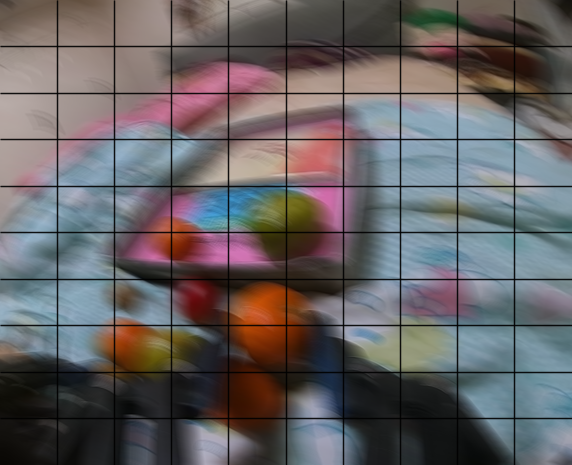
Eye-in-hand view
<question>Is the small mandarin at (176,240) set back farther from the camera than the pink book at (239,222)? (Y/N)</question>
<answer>N.</answer>
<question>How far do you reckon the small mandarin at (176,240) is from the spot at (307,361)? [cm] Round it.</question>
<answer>Measured in 3D, the distance from the small mandarin at (176,240) to the spot at (307,361) is 14 centimetres.</answer>
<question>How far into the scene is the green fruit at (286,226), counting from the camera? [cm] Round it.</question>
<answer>The range from the camera to the green fruit at (286,226) is 15 centimetres.</answer>
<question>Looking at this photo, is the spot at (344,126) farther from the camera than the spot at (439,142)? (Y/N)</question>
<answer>Y.</answer>
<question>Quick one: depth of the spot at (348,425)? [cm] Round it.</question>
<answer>The spot at (348,425) is at a depth of 9 centimetres.</answer>
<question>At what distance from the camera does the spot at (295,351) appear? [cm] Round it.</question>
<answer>From the lens, the spot at (295,351) is about 10 centimetres away.</answer>
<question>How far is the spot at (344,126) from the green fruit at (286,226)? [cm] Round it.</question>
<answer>The vector from the spot at (344,126) to the green fruit at (286,226) has a length of 24 centimetres.</answer>
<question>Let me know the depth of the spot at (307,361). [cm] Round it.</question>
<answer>The camera depth at the spot at (307,361) is 11 centimetres.</answer>
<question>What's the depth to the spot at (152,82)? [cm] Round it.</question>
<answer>Measured from the camera, the spot at (152,82) is 207 centimetres away.</answer>
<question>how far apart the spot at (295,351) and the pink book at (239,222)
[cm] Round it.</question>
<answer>The distance separating the spot at (295,351) and the pink book at (239,222) is roughly 15 centimetres.</answer>
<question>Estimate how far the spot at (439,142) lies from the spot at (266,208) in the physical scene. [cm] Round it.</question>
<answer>The actual distance between the spot at (266,208) and the spot at (439,142) is close to 24 centimetres.</answer>
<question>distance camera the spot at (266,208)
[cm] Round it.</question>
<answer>Relative to the camera, the spot at (266,208) sits at a depth of 16 centimetres.</answer>
